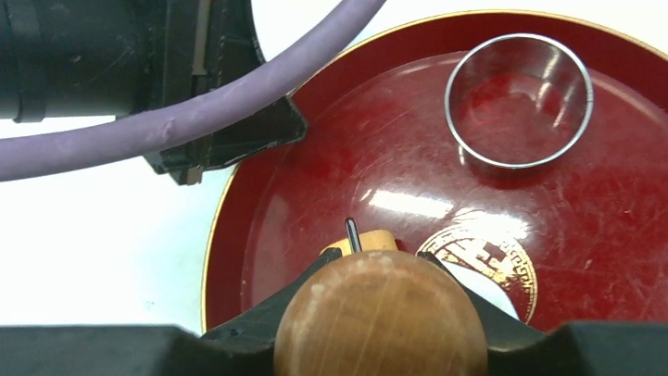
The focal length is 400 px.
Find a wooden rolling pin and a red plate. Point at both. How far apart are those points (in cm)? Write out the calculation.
Wooden rolling pin: pixel (383, 353), depth ≈ 6.7 cm
Red plate: pixel (631, 233), depth ≈ 21.3 cm
Offset across the image ≈ 13.2 cm
Depth offset = 21.3 - 6.7 = 14.6 cm
Total distance = sqrt(offset across the image^2 + depth offset^2) = sqrt(13.2^2 + 14.6^2) = 19.7 cm
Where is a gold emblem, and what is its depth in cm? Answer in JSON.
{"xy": [478, 244], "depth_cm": 22.9}
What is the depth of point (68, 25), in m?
0.131
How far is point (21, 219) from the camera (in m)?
0.302
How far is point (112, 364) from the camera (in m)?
0.032
